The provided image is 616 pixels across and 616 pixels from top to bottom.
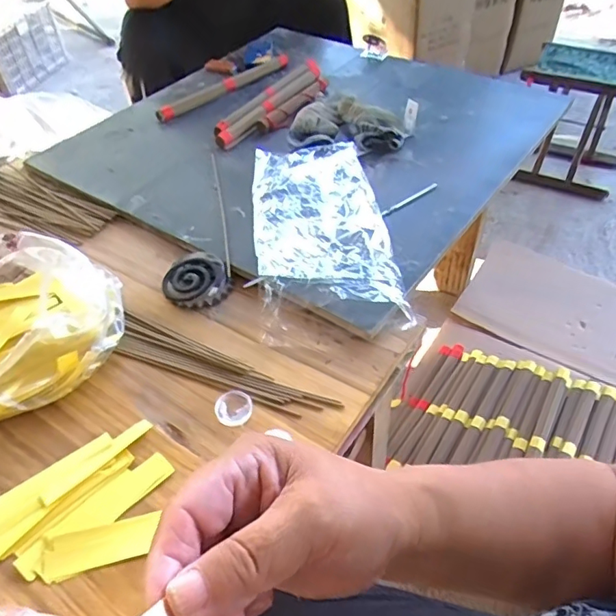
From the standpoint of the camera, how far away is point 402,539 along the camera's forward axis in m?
0.22

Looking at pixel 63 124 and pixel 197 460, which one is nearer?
pixel 197 460

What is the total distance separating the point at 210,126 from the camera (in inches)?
36.59

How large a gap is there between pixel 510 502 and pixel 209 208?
592mm

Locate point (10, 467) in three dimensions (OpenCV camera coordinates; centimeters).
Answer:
(-28.6, 15.3, 49.7)

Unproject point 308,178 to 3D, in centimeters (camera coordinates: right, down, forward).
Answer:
(0.0, -18.4, 73.7)

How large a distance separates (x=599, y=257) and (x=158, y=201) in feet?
3.42

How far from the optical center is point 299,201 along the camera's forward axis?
0.71 metres

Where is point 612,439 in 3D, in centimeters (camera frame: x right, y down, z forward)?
(49.7, 21.4, 84.6)

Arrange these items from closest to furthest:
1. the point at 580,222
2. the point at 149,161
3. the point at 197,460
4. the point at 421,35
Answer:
the point at 197,460 < the point at 149,161 < the point at 580,222 < the point at 421,35

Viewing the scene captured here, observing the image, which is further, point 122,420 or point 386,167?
point 386,167

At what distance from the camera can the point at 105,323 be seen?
21.80 inches

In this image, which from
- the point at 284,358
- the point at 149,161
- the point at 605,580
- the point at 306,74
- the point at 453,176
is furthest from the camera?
the point at 306,74

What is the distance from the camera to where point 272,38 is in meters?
1.22

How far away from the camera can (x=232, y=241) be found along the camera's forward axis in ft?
2.26

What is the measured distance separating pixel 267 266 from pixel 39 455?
0.31m

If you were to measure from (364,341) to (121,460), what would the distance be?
0.913 ft

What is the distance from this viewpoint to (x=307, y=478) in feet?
0.66

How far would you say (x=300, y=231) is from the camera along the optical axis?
66.4 cm

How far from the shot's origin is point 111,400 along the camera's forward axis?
54.7 cm

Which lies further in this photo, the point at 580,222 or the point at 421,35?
the point at 421,35

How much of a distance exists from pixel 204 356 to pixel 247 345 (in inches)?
1.92

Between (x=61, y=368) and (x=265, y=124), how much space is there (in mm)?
554
